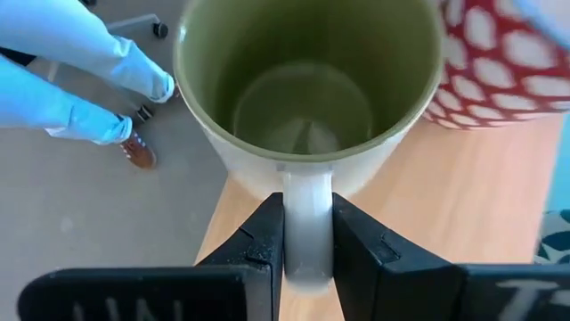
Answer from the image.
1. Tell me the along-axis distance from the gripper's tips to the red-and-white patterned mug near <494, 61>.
The forward distance from the fingertips along the gripper's pointing direction to the red-and-white patterned mug near <494, 61> is 2.5 centimetres.
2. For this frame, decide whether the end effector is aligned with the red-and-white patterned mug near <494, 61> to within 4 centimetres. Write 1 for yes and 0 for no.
0
